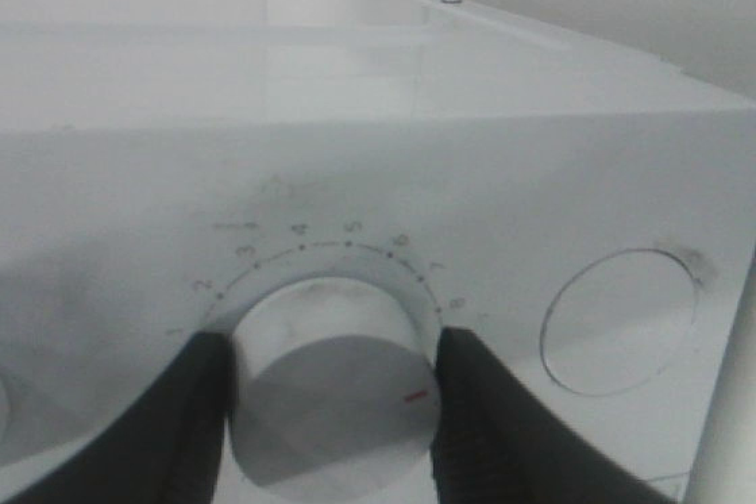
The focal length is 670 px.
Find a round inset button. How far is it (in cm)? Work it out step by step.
Pixel: (621, 324)
Endpoints: (558, 384), (675, 259)
Apparent span = sqrt((675 - 558)**2 + (384 - 259)**2) = 171 px
Real span ~ 3.6 cm
Distance from the camera = focal length * real span / apparent span = 670 * 3.6 / 171 = 14.1 cm
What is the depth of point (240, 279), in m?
0.119
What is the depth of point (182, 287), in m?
0.118
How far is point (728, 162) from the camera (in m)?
0.135
